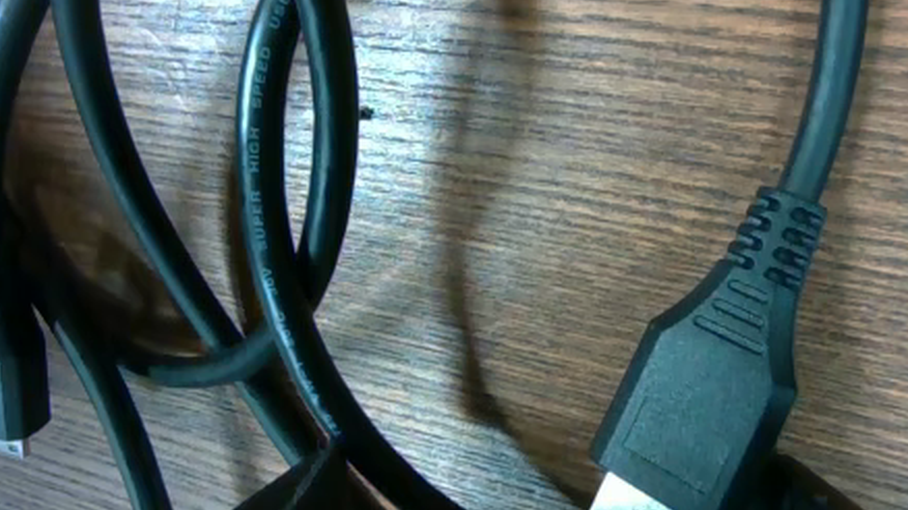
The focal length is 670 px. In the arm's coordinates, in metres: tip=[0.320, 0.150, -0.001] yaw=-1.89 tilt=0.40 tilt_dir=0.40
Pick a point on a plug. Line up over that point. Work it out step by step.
Plug: at (707, 392)
Spot straight below the gripper: (576, 447)
Gap right in the picture ~ 0.021 m
Gap up in the picture ~ 0.016 m
Picture right, in the arm's axes = (cos(yaw), sin(yaw)) = (cos(-1.89), sin(-1.89)) = (-0.314, -0.949)
Picture up, in the arm's axes = (-sin(yaw), cos(yaw)) = (0.949, -0.314)
Move = gap right * picture right + gap up * picture up = 0.021 * (-0.314, -0.949) + 0.016 * (0.949, -0.314) = (0.009, -0.025) m
Target = tip + move = (0.320, 0.150) + (0.009, -0.025) = (0.329, 0.125) m
Distance to move = sqrt(0.009**2 + (-0.025)**2) = 0.027 m
Lined up to begin with (within 0.02 m)? 0.027 >= 0.02, so no
